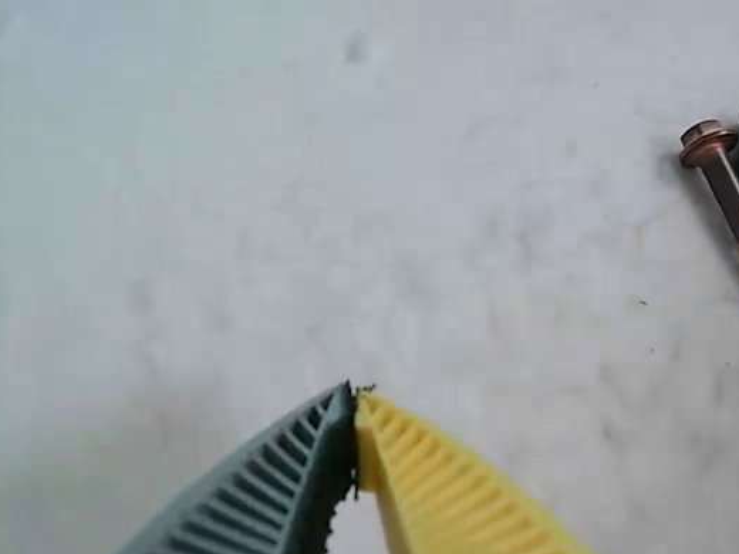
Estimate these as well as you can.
Who's farther from the camera here, point (164, 124) or point (608, 281)? Answer: Point (164, 124)
Who's farther from the camera here, point (597, 23) or point (736, 343)? Answer: Point (597, 23)
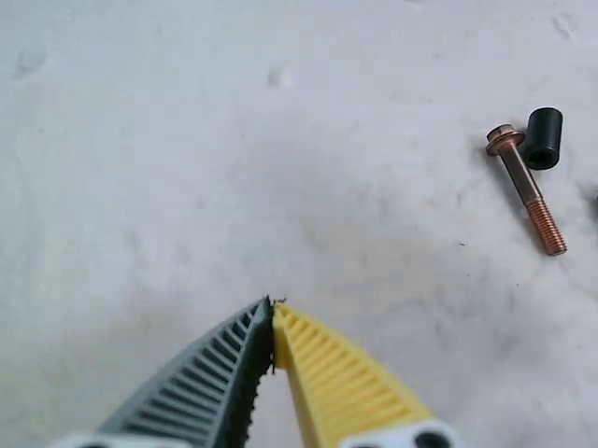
Who's farther from the camera here, point (522, 256) or point (257, 37)? Answer: Point (257, 37)
Who's farther from the camera here, point (315, 245) or point (264, 56)? Answer: Point (264, 56)
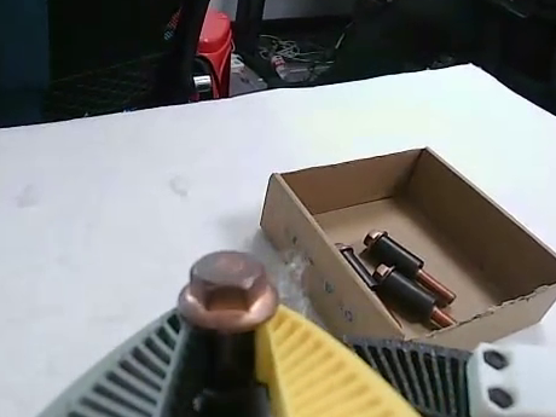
Who's farther from the camera here, point (509, 117) or point (314, 24)? Answer: Point (314, 24)
Who's farther from the camera here, point (59, 288) or point (271, 190)? Answer: Point (271, 190)
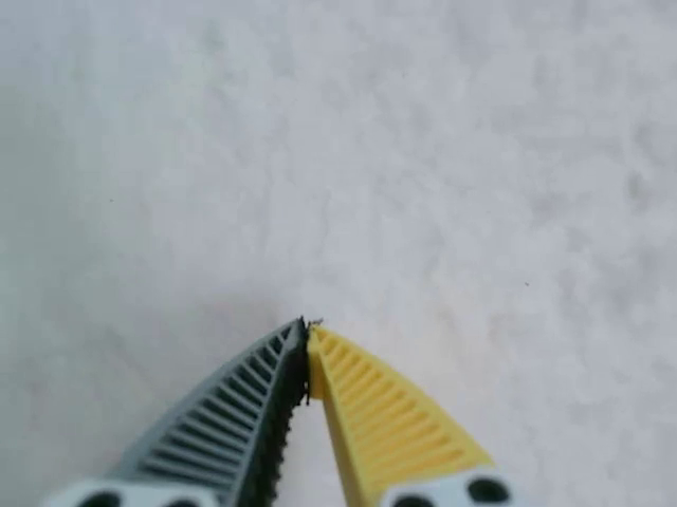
Who's farther from the camera here, point (566, 419) or point (296, 63)? Answer: Point (296, 63)
Who's farther from the camera here, point (481, 461) or point (204, 134)? Answer: Point (204, 134)
